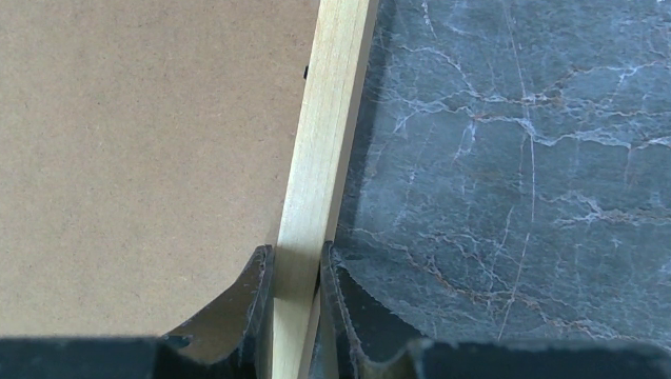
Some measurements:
The spot at [417, 210] sits 15.0 centimeters from the camera.
Of the spot at [151, 292] and the spot at [247, 314], the one with the larger depth is the spot at [151, 292].
Between the spot at [100, 316] and the spot at [417, 210], the distance is 12.7 centimeters.
